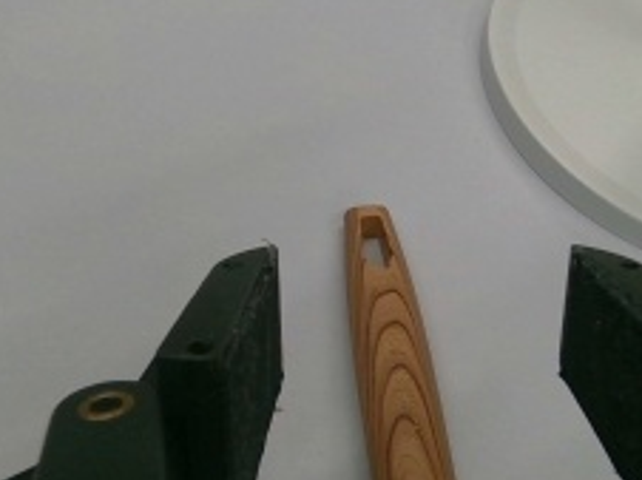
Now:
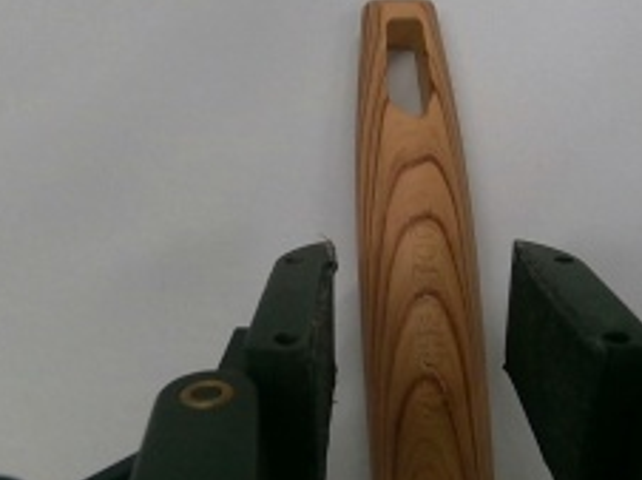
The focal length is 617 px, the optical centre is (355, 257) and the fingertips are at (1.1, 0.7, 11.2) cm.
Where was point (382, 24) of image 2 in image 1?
[357, 219]
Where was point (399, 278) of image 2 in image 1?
[381, 358]
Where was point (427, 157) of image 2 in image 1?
[392, 290]
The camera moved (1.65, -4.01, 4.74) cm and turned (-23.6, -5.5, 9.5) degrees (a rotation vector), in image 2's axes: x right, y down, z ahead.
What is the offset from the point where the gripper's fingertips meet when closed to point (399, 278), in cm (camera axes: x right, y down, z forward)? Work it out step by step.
Match in image 1: (381, 358)
Lens distortion: small
With the camera's turn undone = (381, 358) rotated by (23.6, 5.5, -9.5) degrees = (438, 89)
Disparity in y = 89 - 278 = -189 px
Pixels from centre = 89 - 257 = -168 px
Depth = (focal length * move down - pixels from centre * move ahead) / disparity = (617 * (-4.01) - (-168) * 4.74) / (-189) = (-2474.17 - (-796.32)) / (-189) = -1677.85 / (-189) = 8.9 cm
Right of the camera = (x - centre x) * depth / focal length = (399 - 355) * 8.9 / 617 = 0.6 cm
Down from the camera = (y - centre y) * depth / focal length = (278 - 257) * 8.9 / 617 = 0.3 cm
Offset = (right, down, depth) - fingertips = (0.6, 0.3, 8.9) - (1.1, 0.7, 11.2) = (-0.5, -0.4, -2.3) cm
Between the fingers? maybe
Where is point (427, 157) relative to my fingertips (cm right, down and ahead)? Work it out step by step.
Match in image 1: (392, 290)
Lens distortion: small
With the camera's turn undone = (392, 290) rotated by (23.6, 5.5, -9.5) degrees = (440, 13)
Disparity in y = 13 - 157 = -144 px
Pixels from centre = 13 - 257 = -244 px
Depth = (focal length * move down - pixels from centre * move ahead) / disparity = (617 * (-4.01) - (-244) * 4.74) / (-144) = (-2474.17 - (-1156.56)) / (-144) = -1317.61 / (-144) = 9.2 cm
Right of the camera = (x - centre x) * depth / focal length = (427 - 355) * 9.2 / 617 = 1.1 cm
Down from the camera = (y - centre y) * depth / focal length = (157 - 257) * 9.2 / 617 = -1.5 cm
Offset = (right, down, depth) - fingertips = (1.1, -1.5, 9.2) - (1.1, 0.7, 11.2) = (0.0, -2.2, -2.0) cm
Between the fingers? no
